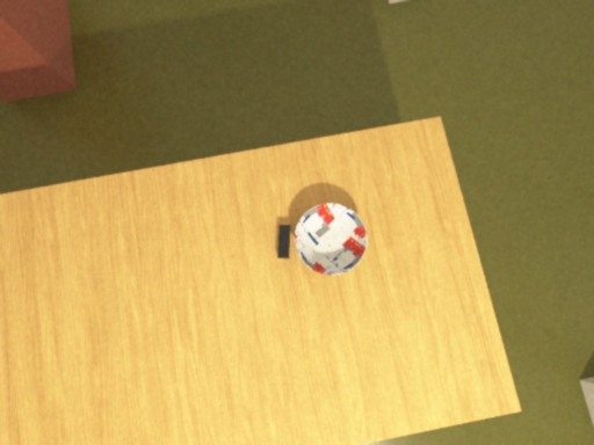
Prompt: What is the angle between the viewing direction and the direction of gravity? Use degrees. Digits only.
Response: 11

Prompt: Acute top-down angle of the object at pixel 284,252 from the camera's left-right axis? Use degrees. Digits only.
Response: 88

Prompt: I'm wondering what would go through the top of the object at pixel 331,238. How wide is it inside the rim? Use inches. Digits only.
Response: 6.3

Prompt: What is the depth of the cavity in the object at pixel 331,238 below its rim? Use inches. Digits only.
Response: 1.9

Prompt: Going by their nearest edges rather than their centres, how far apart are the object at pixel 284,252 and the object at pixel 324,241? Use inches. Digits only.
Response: 1.1

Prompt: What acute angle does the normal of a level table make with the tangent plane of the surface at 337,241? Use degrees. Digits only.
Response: 90

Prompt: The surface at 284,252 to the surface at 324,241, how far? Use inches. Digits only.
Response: 3.8

